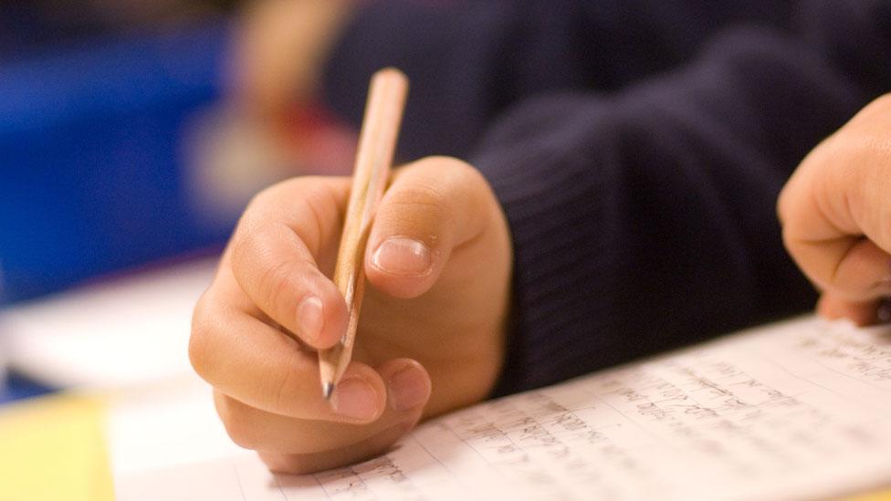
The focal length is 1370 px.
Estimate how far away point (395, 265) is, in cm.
34.2
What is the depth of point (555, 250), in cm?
41.9
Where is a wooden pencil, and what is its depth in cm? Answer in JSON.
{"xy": [362, 207], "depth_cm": 35.9}
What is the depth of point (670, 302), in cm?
43.3
